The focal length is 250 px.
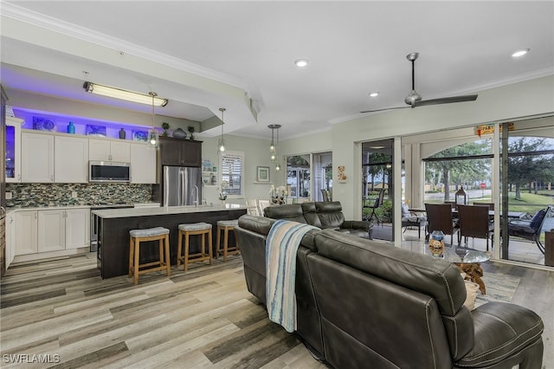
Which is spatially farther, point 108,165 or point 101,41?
point 108,165

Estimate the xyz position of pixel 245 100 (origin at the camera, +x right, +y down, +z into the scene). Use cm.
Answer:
(-54, -143, 430)

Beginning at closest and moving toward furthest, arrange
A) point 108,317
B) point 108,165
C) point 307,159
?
point 108,317
point 108,165
point 307,159

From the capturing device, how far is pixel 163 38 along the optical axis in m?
2.89

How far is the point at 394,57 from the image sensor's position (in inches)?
132

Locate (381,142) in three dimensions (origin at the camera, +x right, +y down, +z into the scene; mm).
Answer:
(2373, -955, 5777)

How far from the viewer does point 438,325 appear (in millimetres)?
1102

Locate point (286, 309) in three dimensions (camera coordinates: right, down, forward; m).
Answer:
(0.08, 0.99, 2.00)

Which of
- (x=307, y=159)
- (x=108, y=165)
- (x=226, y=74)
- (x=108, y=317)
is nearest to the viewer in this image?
(x=108, y=317)

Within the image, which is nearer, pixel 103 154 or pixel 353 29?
pixel 353 29

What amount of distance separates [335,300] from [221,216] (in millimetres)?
3549

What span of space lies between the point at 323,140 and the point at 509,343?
6559 mm

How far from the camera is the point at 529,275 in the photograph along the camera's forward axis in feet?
12.0

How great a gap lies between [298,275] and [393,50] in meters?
2.96

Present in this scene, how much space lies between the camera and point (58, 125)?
5.11m

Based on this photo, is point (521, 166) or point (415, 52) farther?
point (521, 166)

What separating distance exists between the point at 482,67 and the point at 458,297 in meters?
3.99

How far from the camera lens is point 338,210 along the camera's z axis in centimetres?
552

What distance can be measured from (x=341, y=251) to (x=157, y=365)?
159cm

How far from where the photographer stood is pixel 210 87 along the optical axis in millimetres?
3729

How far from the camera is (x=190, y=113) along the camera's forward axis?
5953 mm

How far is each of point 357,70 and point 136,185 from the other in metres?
5.26

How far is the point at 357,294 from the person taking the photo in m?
1.40
